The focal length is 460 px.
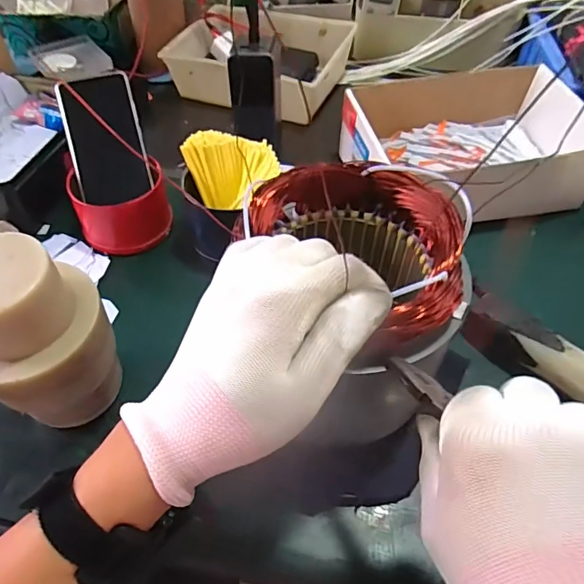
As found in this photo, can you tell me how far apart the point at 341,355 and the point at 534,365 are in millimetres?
272

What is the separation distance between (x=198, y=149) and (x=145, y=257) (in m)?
0.129

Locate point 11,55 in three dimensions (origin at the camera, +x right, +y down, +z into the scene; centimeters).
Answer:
(-45.6, -36.6, 77.4)

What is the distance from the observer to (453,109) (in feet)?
2.142

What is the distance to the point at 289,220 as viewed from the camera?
0.340 meters

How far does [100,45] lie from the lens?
0.785 m

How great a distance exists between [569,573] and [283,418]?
11.7cm

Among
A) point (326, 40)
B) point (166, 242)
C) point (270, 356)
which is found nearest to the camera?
point (270, 356)

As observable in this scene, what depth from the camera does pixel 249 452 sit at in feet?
0.686

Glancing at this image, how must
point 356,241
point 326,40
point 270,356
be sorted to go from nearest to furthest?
point 270,356, point 356,241, point 326,40

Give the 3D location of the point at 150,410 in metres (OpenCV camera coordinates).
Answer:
(-0.071, 0.060, 0.218)

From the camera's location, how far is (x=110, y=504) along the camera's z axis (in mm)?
195

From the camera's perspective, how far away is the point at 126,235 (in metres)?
0.515

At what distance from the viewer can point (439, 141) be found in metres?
0.627

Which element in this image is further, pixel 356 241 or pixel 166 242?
pixel 166 242

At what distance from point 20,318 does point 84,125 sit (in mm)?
301

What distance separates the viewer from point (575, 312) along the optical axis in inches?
19.15

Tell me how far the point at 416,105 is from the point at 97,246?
1.397 ft

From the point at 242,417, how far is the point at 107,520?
80mm

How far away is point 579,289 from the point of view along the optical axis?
50.7cm

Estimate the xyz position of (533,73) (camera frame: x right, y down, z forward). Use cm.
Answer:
(28.4, -25.1, 63.5)

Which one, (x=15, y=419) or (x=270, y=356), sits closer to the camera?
(x=270, y=356)

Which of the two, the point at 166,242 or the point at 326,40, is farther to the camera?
the point at 326,40
